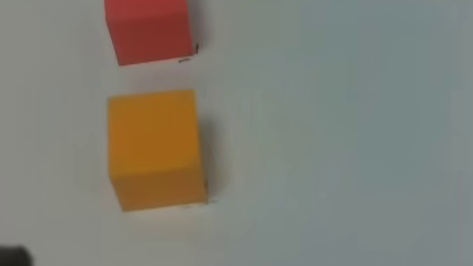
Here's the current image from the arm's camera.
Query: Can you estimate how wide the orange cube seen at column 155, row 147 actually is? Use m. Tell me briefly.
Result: 0.040 metres
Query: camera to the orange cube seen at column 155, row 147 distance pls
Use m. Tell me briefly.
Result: Maybe 0.354 metres.
